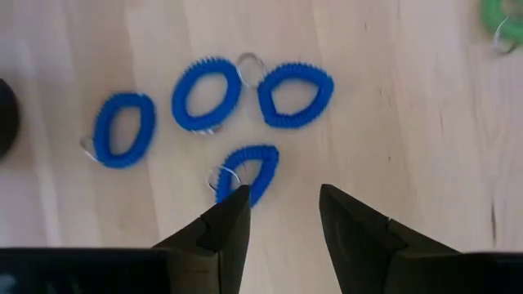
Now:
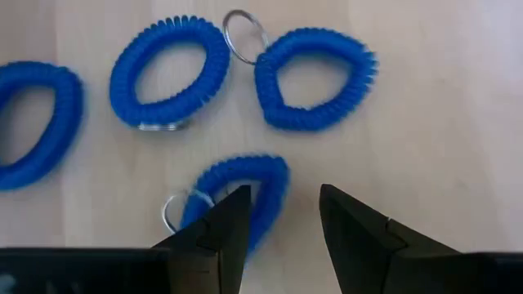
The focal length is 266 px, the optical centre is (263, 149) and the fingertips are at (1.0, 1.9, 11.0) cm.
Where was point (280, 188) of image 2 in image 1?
[273, 165]
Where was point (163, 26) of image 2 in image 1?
[199, 66]
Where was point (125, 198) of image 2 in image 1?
[185, 171]
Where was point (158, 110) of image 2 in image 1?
[201, 121]
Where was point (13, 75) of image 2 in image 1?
[117, 102]
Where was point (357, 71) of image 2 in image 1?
[321, 90]
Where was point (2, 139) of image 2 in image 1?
[114, 139]
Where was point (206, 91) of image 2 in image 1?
[228, 107]
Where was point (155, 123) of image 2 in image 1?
[201, 130]
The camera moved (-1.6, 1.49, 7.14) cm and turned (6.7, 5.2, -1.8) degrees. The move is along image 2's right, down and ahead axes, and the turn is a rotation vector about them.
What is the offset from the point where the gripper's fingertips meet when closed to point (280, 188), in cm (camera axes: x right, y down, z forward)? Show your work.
Match in image 1: (273, 165)
Lens distortion: small
With the camera's turn undone = (273, 165) rotated by (-6.7, -5.2, 1.8) degrees = (248, 197)
Disparity in x = 248 - 280 = -32 px
Pixels from centre = 248 - 263 = -15 px
Depth = (focal length * move right - pixels from centre * move ahead) / disparity = (266 * (-1.6) - (-15) * 7.14) / (-32) = (-425.6 - (-107.1)) / (-32) = -318.5 / (-32) = 10.0 cm
Right of the camera = (x - centre x) * depth / focal length = (280 - 263) * 10.0 / 266 = 0.6 cm
Down from the camera = (y - centre y) * depth / focal length = (188 - 149) * 10.0 / 266 = 1.5 cm
From the fingertips = (right, down, depth) - fingertips = (0.6, 1.5, 10.0) - (1.0, 1.9, 11.0) = (-0.4, -0.4, -1.0) cm
Between the fingers? yes
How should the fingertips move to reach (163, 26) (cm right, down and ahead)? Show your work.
Match in image 1: (199, 66)
Lens distortion: small
With the camera's turn undone = (199, 66) rotated by (-6.7, -5.2, 1.8) degrees = (177, 95)
Disparity in y = 95 - 26 = 69 px
Pixels from centre = 95 - 149 = -54 px
Depth = (focal length * move down - pixels from centre * move ahead) / disparity = (266 * 1.49 - (-54) * 7.14) / 69 = (396.34 - (-385.56)) / 69 = 781.9 / 69 = 11.3 cm
Right of the camera = (x - centre x) * depth / focal length = (163 - 263) * 11.3 / 266 = -4.2 cm
Down from the camera = (y - centre y) * depth / focal length = (26 - 149) * 11.3 / 266 = -5.2 cm
From the fingertips = (right, down, depth) - fingertips = (-4.2, -5.2, 11.3) - (1.0, 1.9, 11.0) = (-5.2, -7.1, 0.3) cm
Between the fingers? no
